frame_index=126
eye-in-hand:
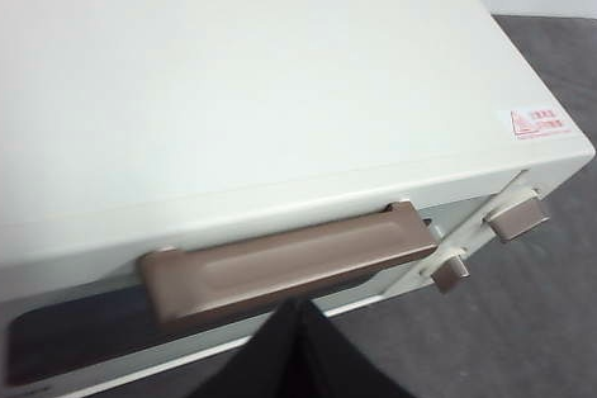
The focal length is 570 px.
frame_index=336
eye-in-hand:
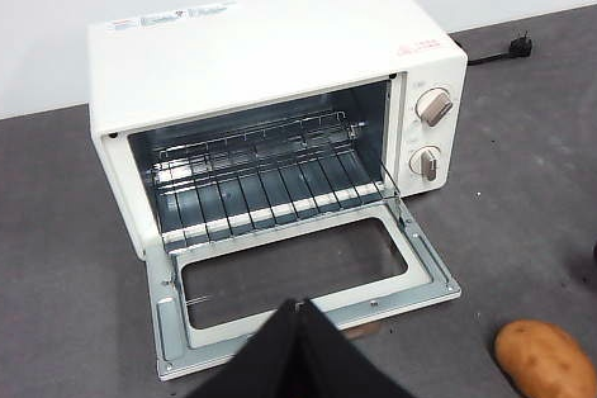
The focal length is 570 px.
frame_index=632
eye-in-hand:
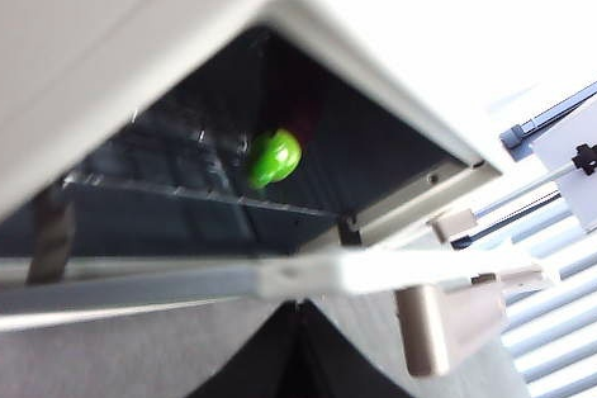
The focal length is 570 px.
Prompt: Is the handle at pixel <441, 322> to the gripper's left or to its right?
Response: To reach the handle at pixel <441, 322>, the hand has to go right.

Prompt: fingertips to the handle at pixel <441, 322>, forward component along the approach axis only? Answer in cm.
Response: Measured along the approach axis, the fingertips are short of the handle at pixel <441, 322> by 5.0 cm.

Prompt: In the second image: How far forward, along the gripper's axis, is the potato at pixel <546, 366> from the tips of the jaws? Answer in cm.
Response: Along the gripper's pointing direction, the potato at pixel <546, 366> lies ahead of the fingertips by 29.6 cm.

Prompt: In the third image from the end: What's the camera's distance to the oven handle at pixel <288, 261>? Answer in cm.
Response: The distance between the lens and the oven handle at pixel <288, 261> is 23.1 cm.

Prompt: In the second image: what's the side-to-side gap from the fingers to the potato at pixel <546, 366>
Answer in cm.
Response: The lateral move that lines the hand up with the potato at pixel <546, 366> is 20.5 cm right.

